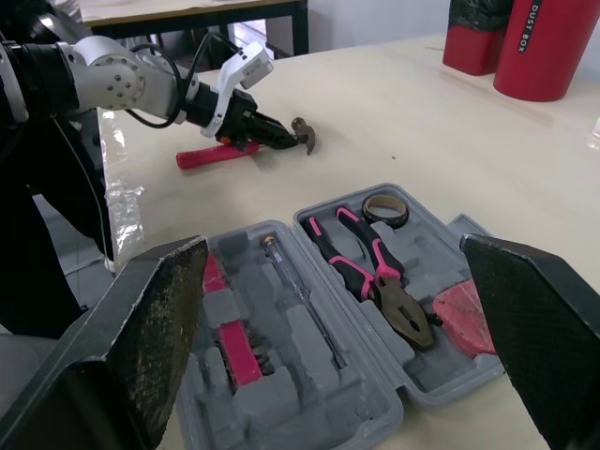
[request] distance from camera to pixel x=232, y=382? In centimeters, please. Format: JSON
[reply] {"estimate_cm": 22.9}
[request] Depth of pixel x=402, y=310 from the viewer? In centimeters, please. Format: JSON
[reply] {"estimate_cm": 26.3}
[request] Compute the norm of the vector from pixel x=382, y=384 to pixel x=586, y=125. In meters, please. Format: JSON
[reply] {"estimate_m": 0.497}
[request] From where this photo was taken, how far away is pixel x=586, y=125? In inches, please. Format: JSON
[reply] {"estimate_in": 19.3}
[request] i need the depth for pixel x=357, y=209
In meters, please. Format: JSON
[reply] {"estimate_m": 0.355}
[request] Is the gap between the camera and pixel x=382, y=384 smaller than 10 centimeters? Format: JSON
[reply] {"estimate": false}
